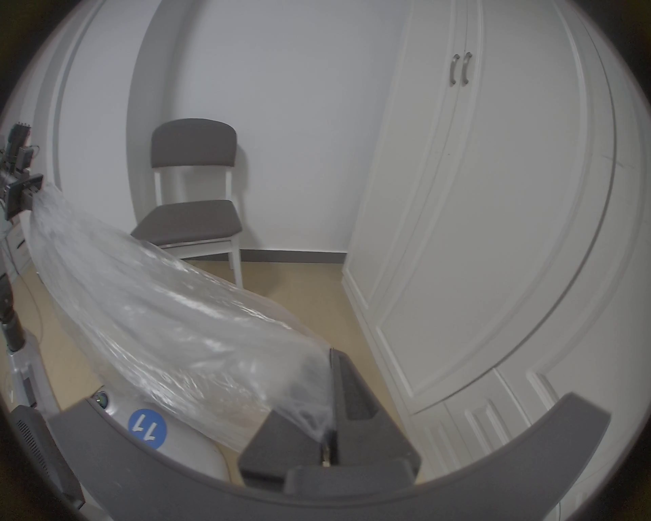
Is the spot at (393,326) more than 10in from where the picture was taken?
Yep
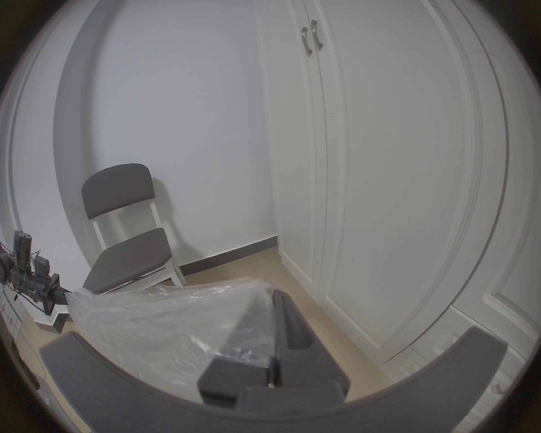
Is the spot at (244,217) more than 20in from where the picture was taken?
Yep
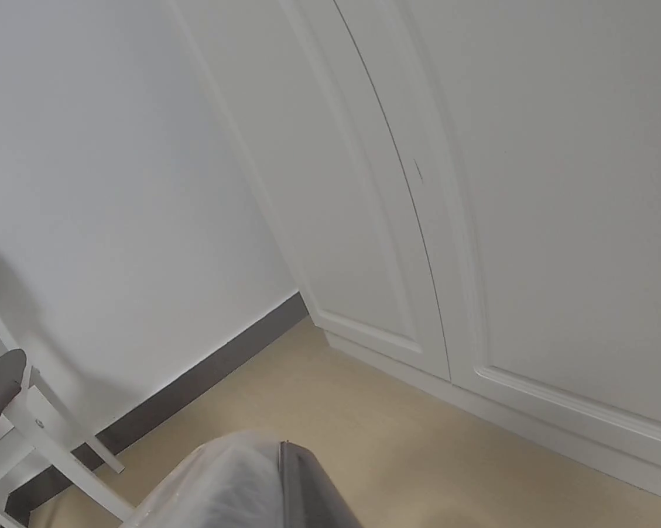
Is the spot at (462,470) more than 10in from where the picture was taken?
Yep
